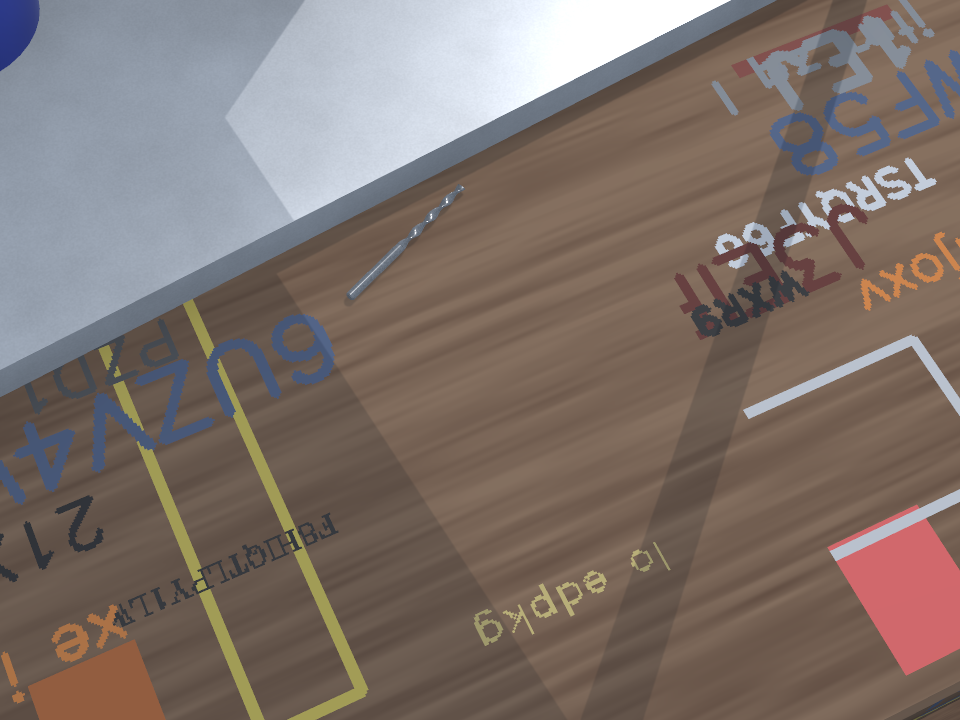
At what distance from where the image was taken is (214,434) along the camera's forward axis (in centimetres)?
43.8

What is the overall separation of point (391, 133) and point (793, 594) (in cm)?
18.7

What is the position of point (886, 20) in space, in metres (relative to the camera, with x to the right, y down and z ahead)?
(0.139, -0.116, 0.512)

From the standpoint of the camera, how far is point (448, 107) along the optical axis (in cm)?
47.5

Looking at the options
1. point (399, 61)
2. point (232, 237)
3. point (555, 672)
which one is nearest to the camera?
point (555, 672)

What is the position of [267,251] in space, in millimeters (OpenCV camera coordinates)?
(-65, -33, 460)

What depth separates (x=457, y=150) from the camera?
1.561 ft

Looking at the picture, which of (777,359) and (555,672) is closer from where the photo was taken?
(555,672)

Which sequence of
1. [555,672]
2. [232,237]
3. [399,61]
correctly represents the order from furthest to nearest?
[399,61] → [232,237] → [555,672]

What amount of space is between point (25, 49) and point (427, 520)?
205mm

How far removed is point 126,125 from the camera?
0.470 metres

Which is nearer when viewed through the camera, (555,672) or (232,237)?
(555,672)

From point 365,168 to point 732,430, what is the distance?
0.453ft

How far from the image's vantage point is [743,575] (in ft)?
1.381

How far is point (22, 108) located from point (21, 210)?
38mm

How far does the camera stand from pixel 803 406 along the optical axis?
445mm

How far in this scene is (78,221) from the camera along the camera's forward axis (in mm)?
453

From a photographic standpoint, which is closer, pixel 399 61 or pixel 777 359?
pixel 777 359

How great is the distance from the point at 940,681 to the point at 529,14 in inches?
9.63

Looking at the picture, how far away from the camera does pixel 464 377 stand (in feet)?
1.468

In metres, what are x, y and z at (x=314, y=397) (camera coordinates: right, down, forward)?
(-0.049, 0.011, 0.444)

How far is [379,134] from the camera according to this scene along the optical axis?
1.542ft

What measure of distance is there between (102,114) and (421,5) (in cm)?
11.0
